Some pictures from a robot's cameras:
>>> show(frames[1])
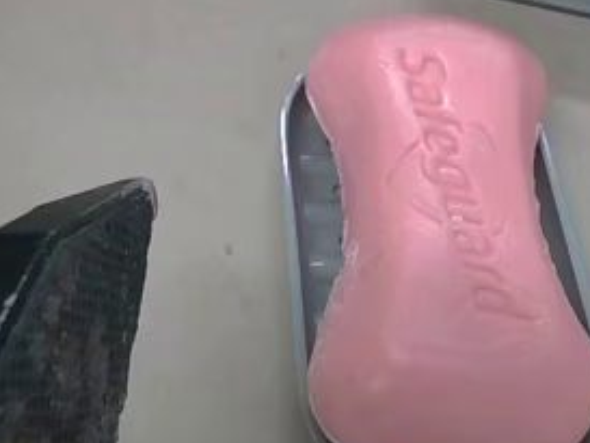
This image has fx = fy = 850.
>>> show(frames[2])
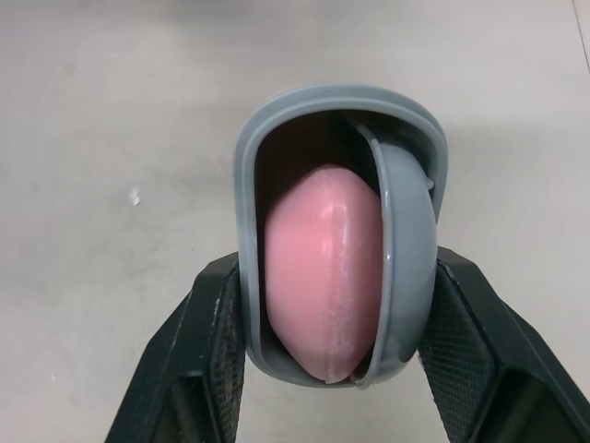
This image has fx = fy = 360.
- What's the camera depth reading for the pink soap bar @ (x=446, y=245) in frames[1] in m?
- 0.138m
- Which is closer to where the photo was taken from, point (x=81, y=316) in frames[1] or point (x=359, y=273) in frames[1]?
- Point (x=81, y=316) in frames[1]
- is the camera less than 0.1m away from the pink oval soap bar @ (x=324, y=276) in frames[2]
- Yes
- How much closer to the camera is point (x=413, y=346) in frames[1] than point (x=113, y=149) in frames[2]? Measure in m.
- 0.040m
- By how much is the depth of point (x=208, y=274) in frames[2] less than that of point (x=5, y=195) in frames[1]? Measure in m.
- 0.095m
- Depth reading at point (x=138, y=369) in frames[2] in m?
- 0.061m
